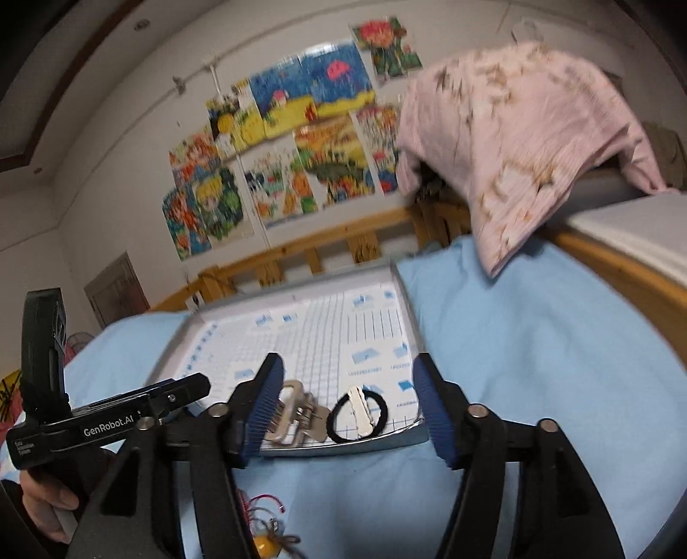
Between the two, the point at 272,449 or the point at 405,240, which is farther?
the point at 405,240

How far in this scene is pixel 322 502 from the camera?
12.9 centimetres

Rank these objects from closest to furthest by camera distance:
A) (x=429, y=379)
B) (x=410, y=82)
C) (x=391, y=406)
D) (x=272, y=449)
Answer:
(x=429, y=379) < (x=272, y=449) < (x=391, y=406) < (x=410, y=82)

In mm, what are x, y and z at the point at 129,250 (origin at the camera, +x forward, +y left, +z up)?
(1251, 1380, 249)

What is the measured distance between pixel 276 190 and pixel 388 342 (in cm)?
98.9

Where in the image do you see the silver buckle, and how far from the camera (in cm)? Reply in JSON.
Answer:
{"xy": [291, 415], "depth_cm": 18.5}

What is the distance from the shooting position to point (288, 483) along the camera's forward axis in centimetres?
15.3

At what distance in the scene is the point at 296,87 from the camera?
0.872m

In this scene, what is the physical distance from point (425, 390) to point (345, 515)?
0.102 m

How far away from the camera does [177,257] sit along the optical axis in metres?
1.227

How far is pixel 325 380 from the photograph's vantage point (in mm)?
247

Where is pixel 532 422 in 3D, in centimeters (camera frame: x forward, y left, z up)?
(11.0, -10.7, -7.6)

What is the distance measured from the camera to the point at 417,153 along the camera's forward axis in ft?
1.485

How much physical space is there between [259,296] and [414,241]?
809mm

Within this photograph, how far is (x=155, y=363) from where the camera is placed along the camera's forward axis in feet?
1.109

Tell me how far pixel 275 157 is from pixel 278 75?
407mm

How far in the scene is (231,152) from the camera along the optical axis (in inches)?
39.45

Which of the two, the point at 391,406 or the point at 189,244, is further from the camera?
the point at 189,244

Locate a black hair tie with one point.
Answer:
(383, 413)
